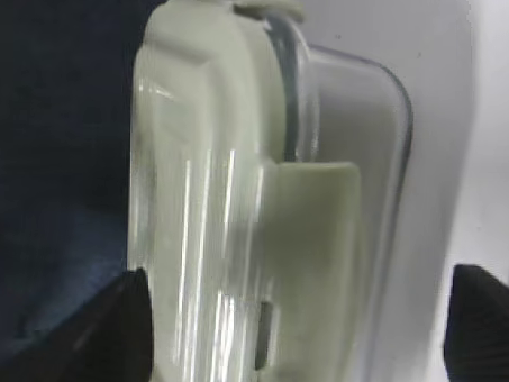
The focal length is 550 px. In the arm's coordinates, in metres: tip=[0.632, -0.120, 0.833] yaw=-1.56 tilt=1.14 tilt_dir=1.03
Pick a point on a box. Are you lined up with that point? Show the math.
Box: at (235, 160)
Spot straight below the gripper: (298, 299)
Gap right in the picture: about -0.003 m
Gap up in the picture: about 0.030 m
Picture right, in the arm's axes = (cos(yaw), sin(yaw)) = (cos(-1.56), sin(-1.56)) = (0.011, -1.000)
Picture up, in the arm's axes = (-sin(yaw), cos(yaw)) = (1.000, 0.011)
Move = gap right * picture right + gap up * picture up = -0.003 * (0.011, -1.000) + 0.030 * (1.000, 0.011) = (0.030, 0.003) m
Goal = tip + move = (0.632, -0.120) + (0.030, 0.003) = (0.662, -0.117) m
Length of the move = sqrt(0.030^2 + 0.003^2) = 0.030 m
Lined up (within 0.02 m)? 0.030 >= 0.02, so no
